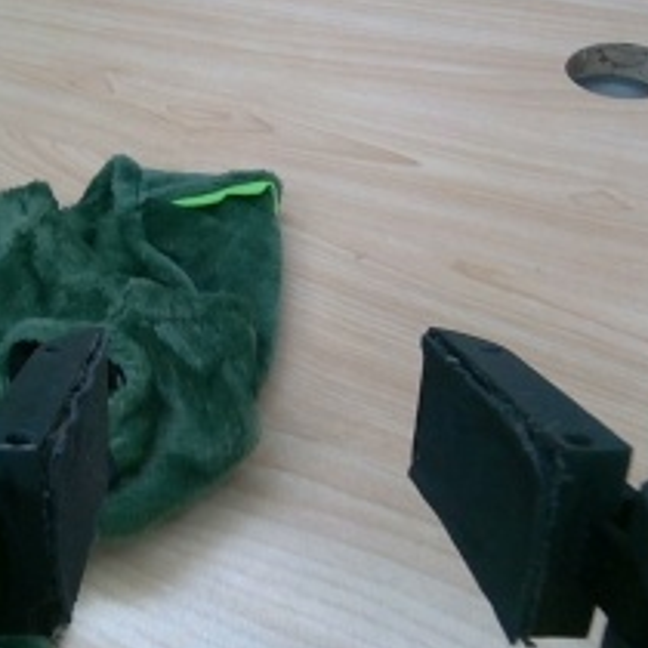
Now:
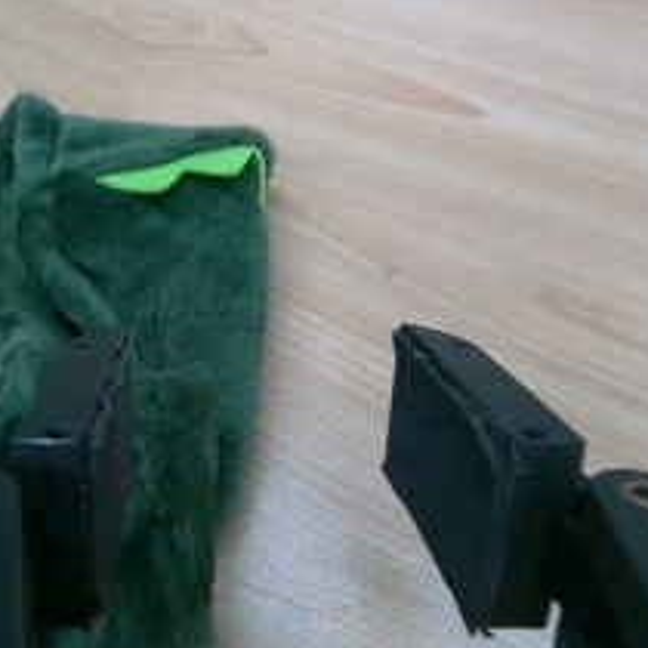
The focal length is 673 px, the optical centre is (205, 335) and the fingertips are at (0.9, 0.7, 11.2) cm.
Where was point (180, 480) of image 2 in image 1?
[236, 340]
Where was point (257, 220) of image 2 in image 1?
[273, 221]
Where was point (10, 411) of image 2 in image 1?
[132, 318]
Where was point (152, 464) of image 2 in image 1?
[220, 333]
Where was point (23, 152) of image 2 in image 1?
[119, 190]
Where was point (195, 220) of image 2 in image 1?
[235, 220]
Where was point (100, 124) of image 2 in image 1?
[166, 174]
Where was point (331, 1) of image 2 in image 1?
[317, 98]
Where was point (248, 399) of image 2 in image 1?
[271, 317]
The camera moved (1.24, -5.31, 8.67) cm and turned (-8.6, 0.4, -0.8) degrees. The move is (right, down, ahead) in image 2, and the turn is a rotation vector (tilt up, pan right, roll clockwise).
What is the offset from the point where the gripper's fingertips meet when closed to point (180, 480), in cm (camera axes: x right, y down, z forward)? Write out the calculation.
Same point in image 1: (236, 340)
Lens distortion: small
Without the rotation = (236, 340) rotated by (8.6, -0.4, 0.8) degrees = (232, 239)
Shift in y = 239 - 480 = -241 px
Pixels from centre = 239 - 335 = -96 px
Depth = (focal length * move down - pixels from centre * move ahead) / shift = (673 * (-5.31) - (-96) * 8.67) / (-241) = (-3573.63 - (-832.32)) / (-241) = -2741.31 / (-241) = 11.4 cm
Right of the camera = (x - centre x) * depth / focal length = (180 - 205) * 11.4 / 673 = -0.4 cm
Down from the camera = (y - centre y) * depth / focal length = (480 - 335) * 11.4 / 673 = 2.5 cm
From the fingertips = (right, down, depth) - fingertips = (-0.4, 2.5, 11.4) - (0.9, 0.7, 11.2) = (-1.3, 1.8, 0.2) cm
Is that point where the fingertips would close? maybe
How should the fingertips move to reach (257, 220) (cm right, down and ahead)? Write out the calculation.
Same point in image 1: (273, 221)
Lens distortion: small
Without the rotation = (273, 221) rotated by (8.6, -0.4, 0.8) degrees = (273, 115)
Shift in y = 115 - 220 = -105 px
Pixels from centre = 115 - 335 = -220 px
Depth = (focal length * move down - pixels from centre * move ahead) / shift = (673 * (-5.31) - (-220) * 8.67) / (-105) = (-3573.63 - (-1907.4)) / (-105) = -1666.23 / (-105) = 15.9 cm
Right of the camera = (x - centre x) * depth / focal length = (257 - 205) * 15.9 / 673 = 1.2 cm
Down from the camera = (y - centre y) * depth / focal length = (220 - 335) * 15.9 / 673 = -2.7 cm
From the fingertips = (right, down, depth) - fingertips = (1.2, -2.7, 15.9) - (0.9, 0.7, 11.2) = (0.3, -3.4, 4.7) cm
Is that point where the fingertips would close? no
